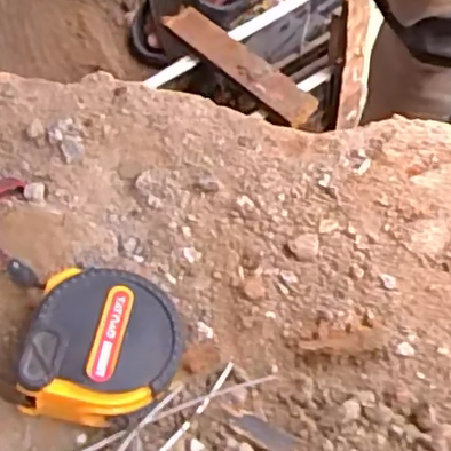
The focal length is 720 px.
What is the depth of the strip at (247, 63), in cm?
87.4
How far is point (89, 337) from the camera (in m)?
0.316
